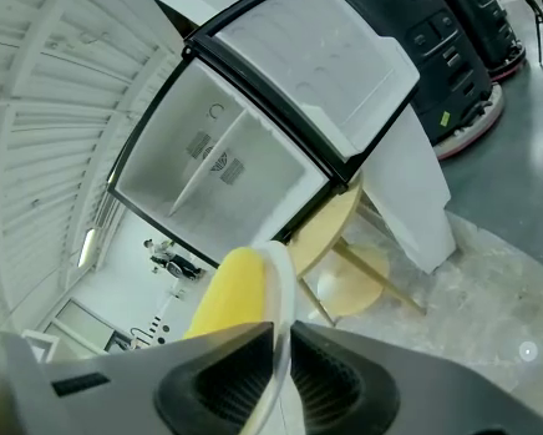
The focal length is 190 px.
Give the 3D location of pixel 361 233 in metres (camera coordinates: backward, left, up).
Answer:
(-1.287, -0.663, -0.112)

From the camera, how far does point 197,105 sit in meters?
0.525

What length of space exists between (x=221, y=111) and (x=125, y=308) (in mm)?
5928

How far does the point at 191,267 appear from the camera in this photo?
3.991m

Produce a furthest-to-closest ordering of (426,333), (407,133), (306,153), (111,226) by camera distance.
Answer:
(111,226) → (426,333) → (407,133) → (306,153)

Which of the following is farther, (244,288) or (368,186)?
(368,186)

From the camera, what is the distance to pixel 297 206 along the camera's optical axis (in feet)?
1.618

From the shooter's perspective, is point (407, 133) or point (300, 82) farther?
point (407, 133)

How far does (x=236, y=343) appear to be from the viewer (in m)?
0.075

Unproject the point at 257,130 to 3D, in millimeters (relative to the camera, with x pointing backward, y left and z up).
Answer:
(-584, 48, 281)

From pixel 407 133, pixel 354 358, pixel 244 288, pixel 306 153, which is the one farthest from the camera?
pixel 407 133

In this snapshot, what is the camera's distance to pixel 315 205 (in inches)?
19.15

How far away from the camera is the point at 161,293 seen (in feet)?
14.153

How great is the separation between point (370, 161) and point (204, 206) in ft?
1.898

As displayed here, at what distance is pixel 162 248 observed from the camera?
400.0cm

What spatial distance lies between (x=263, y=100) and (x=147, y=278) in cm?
527.6

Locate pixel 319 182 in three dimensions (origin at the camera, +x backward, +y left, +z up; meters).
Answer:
(-0.466, -0.121, 0.090)

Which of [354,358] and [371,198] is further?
[371,198]

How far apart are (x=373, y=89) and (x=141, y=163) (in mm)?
615

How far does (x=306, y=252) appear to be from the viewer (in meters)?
0.419

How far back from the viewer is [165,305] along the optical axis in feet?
8.052

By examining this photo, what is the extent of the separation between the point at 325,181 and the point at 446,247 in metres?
0.738

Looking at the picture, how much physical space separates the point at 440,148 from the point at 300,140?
76.2 cm
